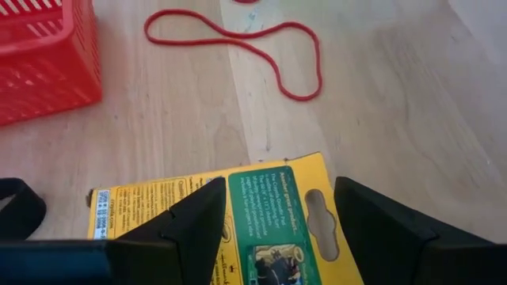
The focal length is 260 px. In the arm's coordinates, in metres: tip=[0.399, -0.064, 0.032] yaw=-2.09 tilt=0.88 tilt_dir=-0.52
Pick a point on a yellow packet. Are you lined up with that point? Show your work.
Yellow packet: pixel (237, 218)
Going straight down, the gripper lands at: (275, 201)
Offset right in the picture ≈ -0.020 m
Offset up in the picture ≈ -0.008 m
Picture right, in the arm's axes = (cos(yaw), sin(yaw)) = (cos(-2.09), sin(-2.09)) = (-0.496, -0.868)
Picture up, in the arm's axes = (-sin(yaw), cos(yaw)) = (0.868, -0.496)
Move = offset right · picture right + offset up · picture up = -0.020 · (-0.496, -0.868) + (-0.008) · (0.868, -0.496) = (0.003, 0.021) m
Target = tip + move = (0.399, -0.064) + (0.003, 0.021) = (0.402, -0.043) m
Length of the move = √(0.003² + 0.021²) = 0.021 m
Lined up (within 0.02 m)? 0.021 ≥ 0.02, so no
